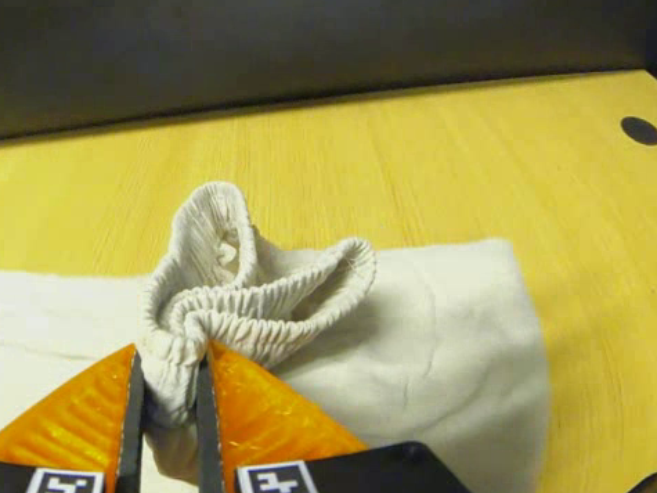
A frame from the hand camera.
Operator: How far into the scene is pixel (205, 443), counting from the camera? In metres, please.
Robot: 0.093 metres
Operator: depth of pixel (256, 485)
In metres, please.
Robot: 0.075 metres
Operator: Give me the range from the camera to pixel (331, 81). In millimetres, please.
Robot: 493 millimetres
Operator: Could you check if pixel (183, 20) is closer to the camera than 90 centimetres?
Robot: Yep
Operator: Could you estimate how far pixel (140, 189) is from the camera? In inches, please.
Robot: 16.2 inches
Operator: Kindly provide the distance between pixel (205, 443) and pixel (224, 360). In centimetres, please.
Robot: 4.3 centimetres
